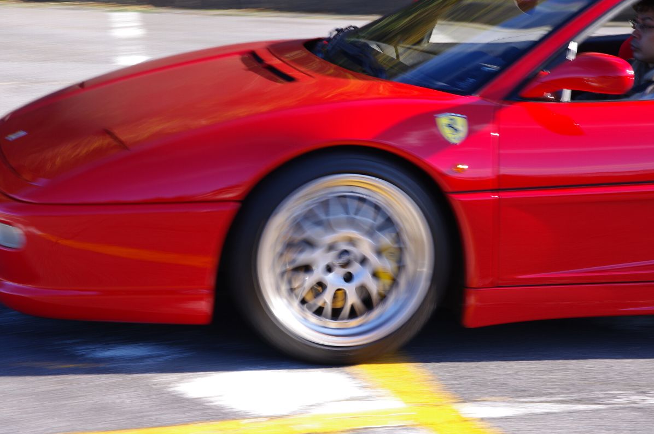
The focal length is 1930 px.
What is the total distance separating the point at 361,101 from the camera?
603cm

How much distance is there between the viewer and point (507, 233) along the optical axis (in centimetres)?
603

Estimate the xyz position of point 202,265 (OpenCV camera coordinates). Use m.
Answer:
(-0.38, 0.15, 5.81)

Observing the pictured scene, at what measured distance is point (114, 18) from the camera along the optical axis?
23809 mm

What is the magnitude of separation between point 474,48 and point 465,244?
101 cm

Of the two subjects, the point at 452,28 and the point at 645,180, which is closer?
the point at 645,180

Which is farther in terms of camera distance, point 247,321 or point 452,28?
point 452,28

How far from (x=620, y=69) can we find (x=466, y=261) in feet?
2.53

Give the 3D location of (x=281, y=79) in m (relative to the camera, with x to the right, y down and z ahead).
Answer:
(-0.16, -0.47, 6.61)

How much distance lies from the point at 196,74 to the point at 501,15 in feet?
3.72

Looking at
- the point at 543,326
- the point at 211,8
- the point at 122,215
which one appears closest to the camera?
the point at 122,215

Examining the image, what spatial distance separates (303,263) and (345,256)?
0.44 ft

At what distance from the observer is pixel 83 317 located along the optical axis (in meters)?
5.92

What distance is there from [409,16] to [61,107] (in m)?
1.67

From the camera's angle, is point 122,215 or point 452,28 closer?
point 122,215

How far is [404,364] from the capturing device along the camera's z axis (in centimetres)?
630

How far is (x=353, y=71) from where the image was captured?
679cm

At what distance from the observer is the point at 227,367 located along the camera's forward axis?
618 centimetres

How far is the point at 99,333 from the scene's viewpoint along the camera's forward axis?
661 centimetres

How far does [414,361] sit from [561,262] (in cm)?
60

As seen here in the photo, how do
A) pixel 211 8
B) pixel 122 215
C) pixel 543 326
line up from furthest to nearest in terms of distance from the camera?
pixel 211 8 → pixel 543 326 → pixel 122 215

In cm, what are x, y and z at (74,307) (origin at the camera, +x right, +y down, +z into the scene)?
(-77, 27, 586)

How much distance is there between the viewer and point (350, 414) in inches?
221
